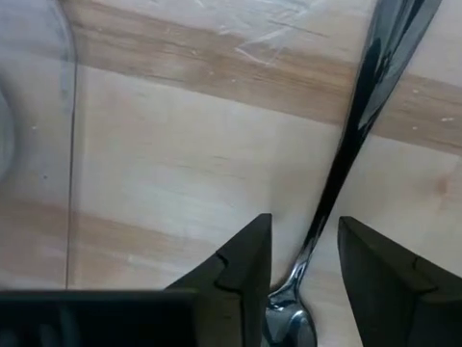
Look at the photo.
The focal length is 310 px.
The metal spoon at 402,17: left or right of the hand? right
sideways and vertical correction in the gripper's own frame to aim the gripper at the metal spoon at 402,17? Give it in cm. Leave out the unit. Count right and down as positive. 2.6, -6.7
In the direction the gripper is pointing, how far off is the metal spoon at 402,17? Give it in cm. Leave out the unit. 0.6
